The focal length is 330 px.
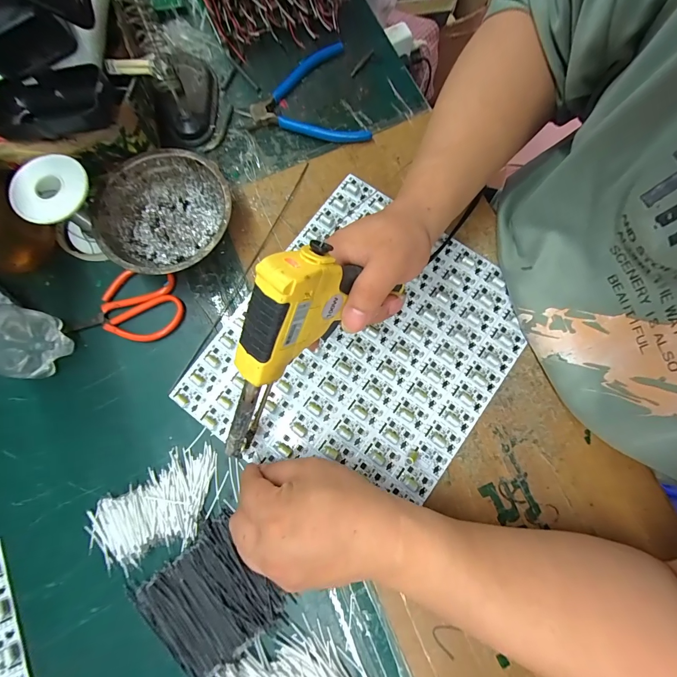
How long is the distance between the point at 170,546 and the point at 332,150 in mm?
417

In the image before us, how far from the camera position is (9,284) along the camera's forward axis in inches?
13.16

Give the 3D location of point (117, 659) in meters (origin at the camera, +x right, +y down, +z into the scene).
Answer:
(-0.183, 0.265, 0.271)

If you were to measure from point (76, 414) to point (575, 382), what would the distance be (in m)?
0.447

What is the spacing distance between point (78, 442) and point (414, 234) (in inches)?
13.91

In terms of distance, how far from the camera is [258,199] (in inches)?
13.75

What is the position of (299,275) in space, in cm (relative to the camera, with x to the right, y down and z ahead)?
(-2.2, -3.4, 17.9)

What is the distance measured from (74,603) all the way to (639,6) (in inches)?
23.26

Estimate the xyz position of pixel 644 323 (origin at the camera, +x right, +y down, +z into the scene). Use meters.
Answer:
(0.213, -0.011, 0.228)

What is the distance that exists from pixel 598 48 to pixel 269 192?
11.17 inches

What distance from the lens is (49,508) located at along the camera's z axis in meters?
0.296

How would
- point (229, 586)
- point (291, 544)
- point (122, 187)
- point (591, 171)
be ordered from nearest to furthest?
point (291, 544)
point (591, 171)
point (229, 586)
point (122, 187)

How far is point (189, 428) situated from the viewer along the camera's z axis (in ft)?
1.007

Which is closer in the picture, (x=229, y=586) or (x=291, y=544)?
(x=291, y=544)

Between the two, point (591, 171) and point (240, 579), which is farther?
point (240, 579)

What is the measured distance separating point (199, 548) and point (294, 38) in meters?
0.540

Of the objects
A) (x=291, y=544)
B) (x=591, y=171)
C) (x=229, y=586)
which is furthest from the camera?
(x=229, y=586)

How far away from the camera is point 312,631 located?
273 millimetres

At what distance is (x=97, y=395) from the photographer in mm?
317

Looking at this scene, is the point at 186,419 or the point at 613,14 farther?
the point at 186,419

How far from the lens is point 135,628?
0.904ft

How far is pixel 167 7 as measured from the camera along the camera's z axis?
39.1cm

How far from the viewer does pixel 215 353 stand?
31.8 centimetres
